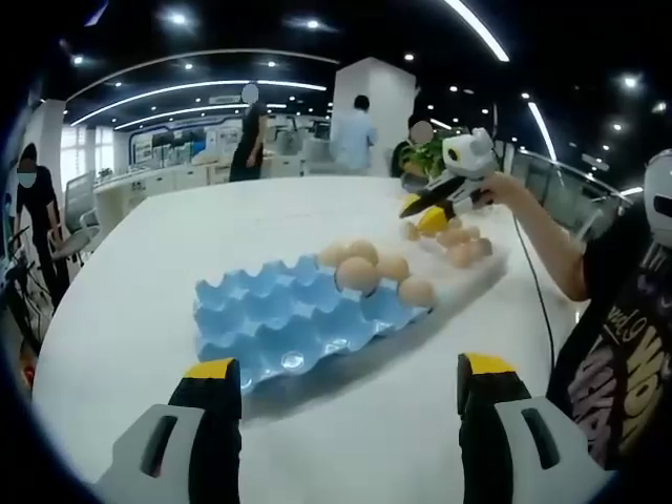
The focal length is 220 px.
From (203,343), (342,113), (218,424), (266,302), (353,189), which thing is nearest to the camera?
(218,424)

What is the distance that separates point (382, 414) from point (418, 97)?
4.51 metres

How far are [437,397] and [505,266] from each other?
0.37 meters

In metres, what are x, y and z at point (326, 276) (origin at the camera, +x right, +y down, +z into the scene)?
(-0.019, 0.021, 0.229)

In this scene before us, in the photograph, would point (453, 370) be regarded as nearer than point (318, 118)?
Yes

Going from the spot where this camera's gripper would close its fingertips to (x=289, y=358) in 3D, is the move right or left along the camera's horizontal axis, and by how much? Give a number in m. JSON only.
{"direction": "left", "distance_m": 0.041}

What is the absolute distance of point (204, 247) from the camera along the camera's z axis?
1.126ft

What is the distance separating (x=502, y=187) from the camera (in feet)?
0.97

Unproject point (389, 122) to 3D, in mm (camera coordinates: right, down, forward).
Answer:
(706, -2118, 3020)

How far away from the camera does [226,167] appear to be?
2.31m

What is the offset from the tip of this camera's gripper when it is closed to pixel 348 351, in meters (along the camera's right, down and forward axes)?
(0.005, 0.023, 0.037)

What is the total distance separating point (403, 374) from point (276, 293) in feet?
0.46

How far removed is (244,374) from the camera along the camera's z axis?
0.14 metres

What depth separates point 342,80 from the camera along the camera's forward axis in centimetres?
307.0

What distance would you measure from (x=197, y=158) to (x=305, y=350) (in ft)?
9.25

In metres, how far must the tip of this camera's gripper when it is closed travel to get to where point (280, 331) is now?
0.07

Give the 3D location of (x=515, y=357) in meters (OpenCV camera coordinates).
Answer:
(0.193, 0.114, 0.177)

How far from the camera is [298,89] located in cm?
350.7

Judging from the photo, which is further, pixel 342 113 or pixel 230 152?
pixel 342 113

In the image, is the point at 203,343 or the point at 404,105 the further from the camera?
the point at 404,105

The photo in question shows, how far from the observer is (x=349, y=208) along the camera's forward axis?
0.62m

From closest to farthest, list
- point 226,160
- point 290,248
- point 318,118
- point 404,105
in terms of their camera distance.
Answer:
point 290,248 → point 226,160 → point 404,105 → point 318,118

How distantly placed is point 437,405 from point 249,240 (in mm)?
376

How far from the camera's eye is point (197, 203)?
1.963ft

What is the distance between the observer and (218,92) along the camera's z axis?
3.18m

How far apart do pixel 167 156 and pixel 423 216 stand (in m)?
5.58

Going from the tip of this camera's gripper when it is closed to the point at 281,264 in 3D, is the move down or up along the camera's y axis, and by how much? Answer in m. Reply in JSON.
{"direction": "up", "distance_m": 0.041}
